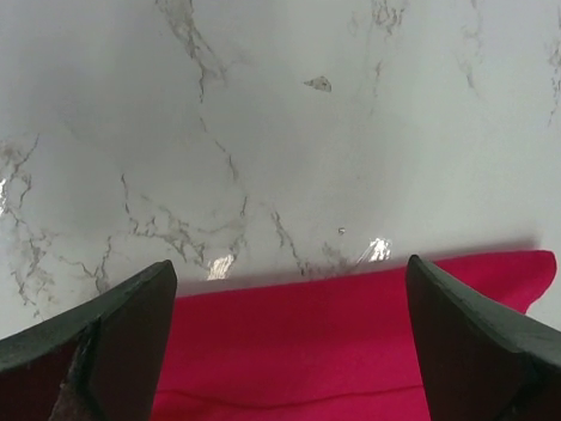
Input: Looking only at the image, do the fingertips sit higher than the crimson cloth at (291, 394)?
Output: yes
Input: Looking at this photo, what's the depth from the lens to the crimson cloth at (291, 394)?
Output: 8.0 inches
